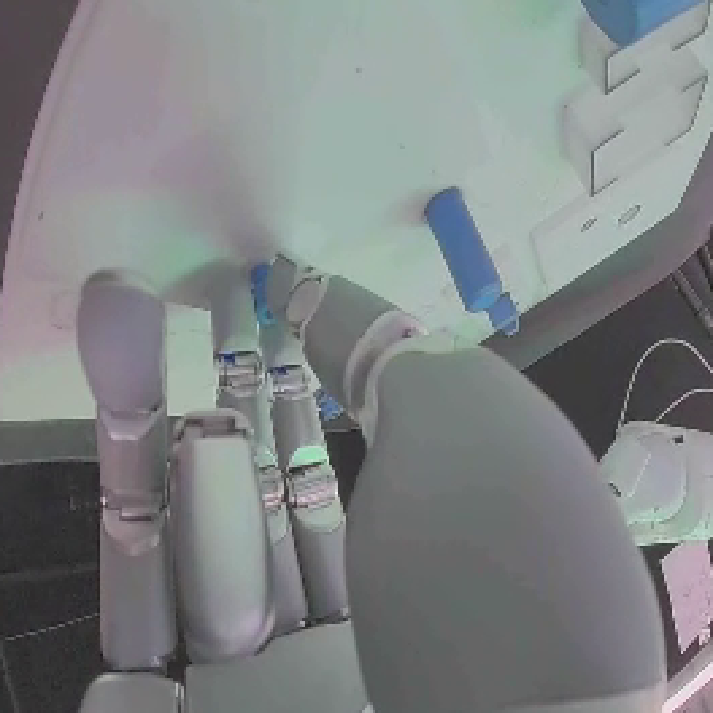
(1) Please tell me the depth of the spot at x=425, y=60 as seen from the camera. [cm] Leave out the unit.
Solution: 9.2
(2) how far away is the spot at x=179, y=85 from the camera in this shot
[cm] Leave out the unit.
Solution: 7.1
(3) how far away is the spot at x=179, y=85 from the spot at x=160, y=125
[cm] Leave out the unit.
Solution: 1.0
(4) Estimate how far from the lens the spot at x=530, y=14 is. [cm] Leave out the unit.
Solution: 8.7
(5) Depth reading at the spot at x=117, y=257? [cm] Leave out the unit.
Solution: 10.0
(6) Is the spot at x=49, y=390 further back in the scene than the spot at x=673, y=244?
Solution: No
(7) From the spot at x=117, y=257, how far is the spot at x=673, y=244? [cm] Leave out the unit.
Solution: 60.3
